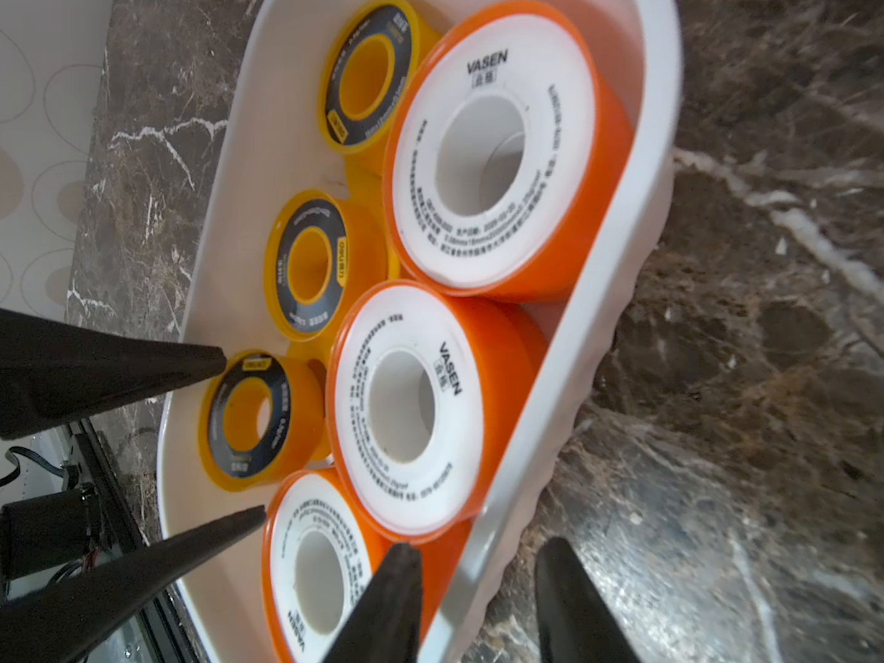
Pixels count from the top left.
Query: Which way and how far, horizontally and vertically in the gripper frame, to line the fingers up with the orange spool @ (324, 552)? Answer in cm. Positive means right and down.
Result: -5.7, 5.0
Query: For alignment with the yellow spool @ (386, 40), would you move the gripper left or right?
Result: left
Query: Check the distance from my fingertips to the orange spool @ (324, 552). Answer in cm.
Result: 8.6
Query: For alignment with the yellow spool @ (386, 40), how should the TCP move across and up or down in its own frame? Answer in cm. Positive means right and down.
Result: -3.4, -10.6
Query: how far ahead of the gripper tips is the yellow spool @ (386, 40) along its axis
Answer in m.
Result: 0.111
